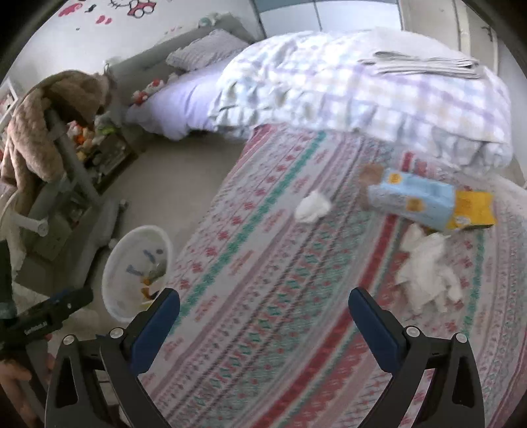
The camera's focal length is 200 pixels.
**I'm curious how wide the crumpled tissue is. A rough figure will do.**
48 mm

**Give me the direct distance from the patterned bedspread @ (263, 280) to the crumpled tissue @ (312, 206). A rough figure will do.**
104 mm

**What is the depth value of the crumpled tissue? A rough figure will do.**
238 mm

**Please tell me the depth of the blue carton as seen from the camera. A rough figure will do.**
170 mm

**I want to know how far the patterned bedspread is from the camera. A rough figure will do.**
223 mm

